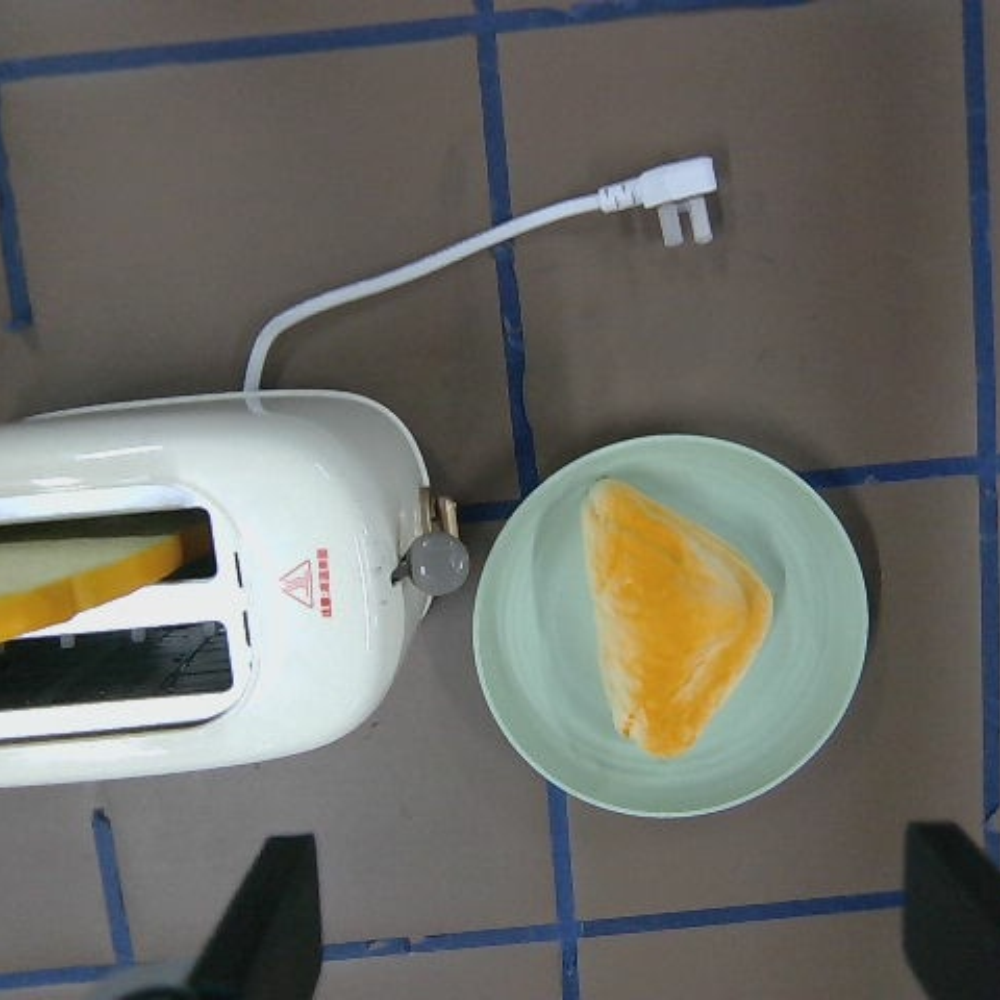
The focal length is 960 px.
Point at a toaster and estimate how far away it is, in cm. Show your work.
Position in the image: (248, 657)
Edges: (140, 403), (174, 772)
Apparent size = sqrt((174 - 140)^2 + (772 - 403)^2) = 371 px
True size: about 13.6 cm
Depth = focal length * true size / apparent size = 960 * 13.6 / 371 = 35.2 cm
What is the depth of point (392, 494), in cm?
37.7
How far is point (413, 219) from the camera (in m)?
0.477
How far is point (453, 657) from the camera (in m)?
0.510
